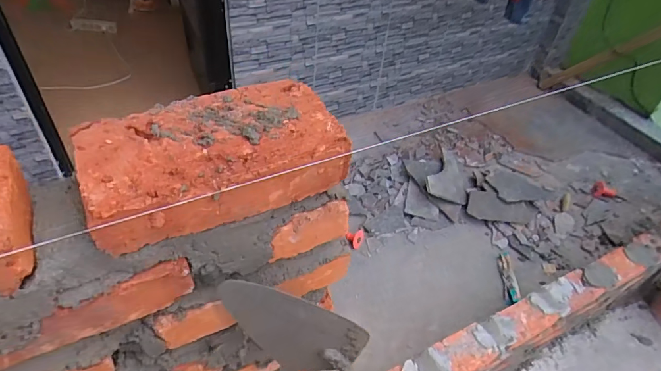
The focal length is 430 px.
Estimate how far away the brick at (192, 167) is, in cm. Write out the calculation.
Endpoints: (80, 194), (346, 130)
Actual span ≈ 21.6 cm
Span in pixels = sqrt((346 - 80)^2 + (194 - 130)^2) = 274 px
Depth = focal length * actual span / span in pixels = 430 * 21.6 / 274 = 33.9 cm
